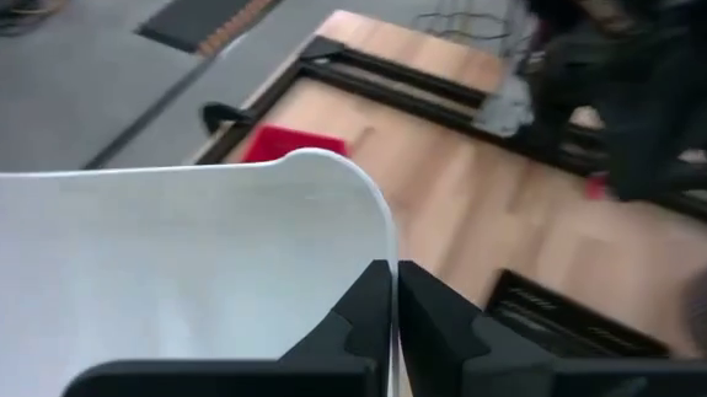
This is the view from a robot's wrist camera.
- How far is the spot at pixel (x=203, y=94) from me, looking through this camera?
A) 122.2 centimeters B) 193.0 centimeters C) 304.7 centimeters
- B
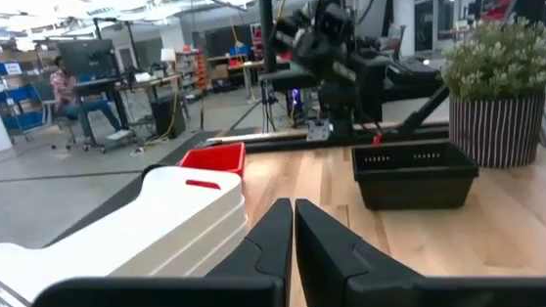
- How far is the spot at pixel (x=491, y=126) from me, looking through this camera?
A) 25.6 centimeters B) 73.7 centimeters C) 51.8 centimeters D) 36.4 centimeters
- C
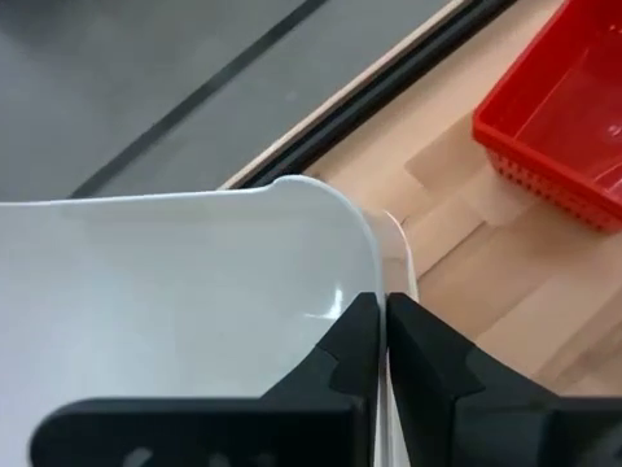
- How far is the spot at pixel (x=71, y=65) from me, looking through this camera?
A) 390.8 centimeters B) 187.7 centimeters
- B
